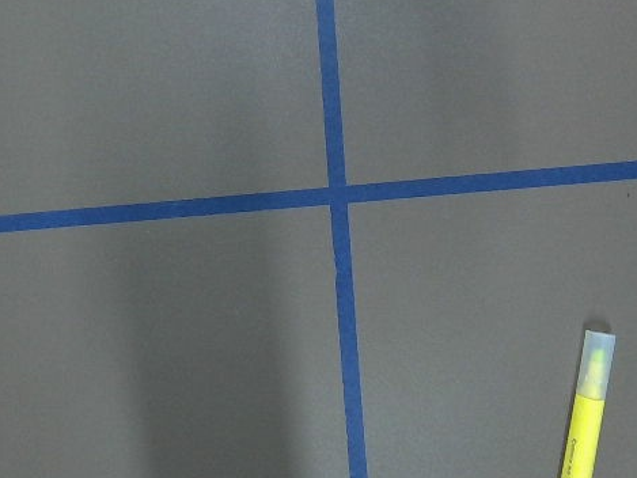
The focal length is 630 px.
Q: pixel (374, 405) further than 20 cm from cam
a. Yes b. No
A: a
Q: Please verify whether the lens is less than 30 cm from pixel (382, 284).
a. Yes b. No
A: b
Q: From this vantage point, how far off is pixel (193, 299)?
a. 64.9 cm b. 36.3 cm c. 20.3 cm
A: b
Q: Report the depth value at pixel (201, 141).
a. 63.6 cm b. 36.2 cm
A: b
